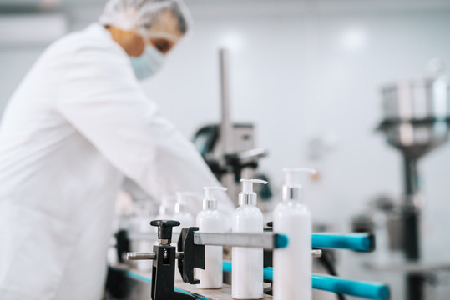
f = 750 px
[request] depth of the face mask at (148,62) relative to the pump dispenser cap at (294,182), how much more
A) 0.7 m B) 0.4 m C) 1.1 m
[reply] C
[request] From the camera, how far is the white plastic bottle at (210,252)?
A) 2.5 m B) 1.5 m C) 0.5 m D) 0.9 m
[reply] B
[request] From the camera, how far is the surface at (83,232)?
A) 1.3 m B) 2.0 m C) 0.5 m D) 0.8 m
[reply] B
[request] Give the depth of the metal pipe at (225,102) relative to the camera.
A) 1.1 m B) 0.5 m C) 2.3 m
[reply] C
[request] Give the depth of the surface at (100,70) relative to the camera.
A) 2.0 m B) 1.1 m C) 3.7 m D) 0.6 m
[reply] A
